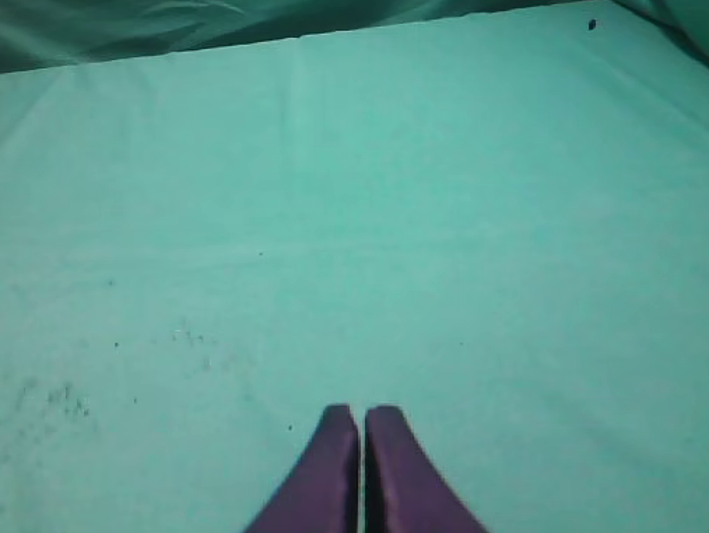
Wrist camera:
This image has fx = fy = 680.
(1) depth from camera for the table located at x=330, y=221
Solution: Depth: 39.7 centimetres.
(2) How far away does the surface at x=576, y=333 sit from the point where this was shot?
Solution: 30.6 centimetres or so.
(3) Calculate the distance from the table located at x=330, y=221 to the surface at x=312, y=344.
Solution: That's roughly 10.0 centimetres.
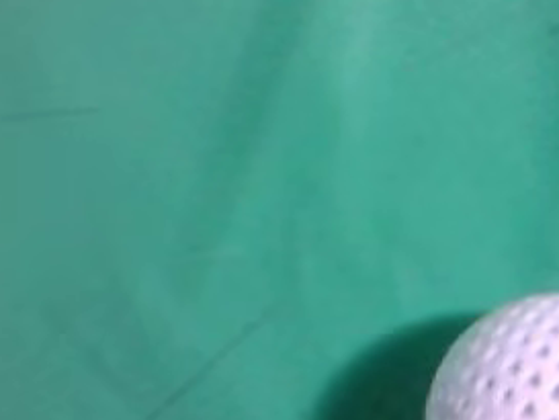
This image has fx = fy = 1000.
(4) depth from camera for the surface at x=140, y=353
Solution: Depth: 19.5 centimetres.
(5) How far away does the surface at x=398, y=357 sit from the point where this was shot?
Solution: 18.2 centimetres or so.
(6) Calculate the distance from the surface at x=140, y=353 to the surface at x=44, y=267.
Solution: That's roughly 2.5 centimetres.
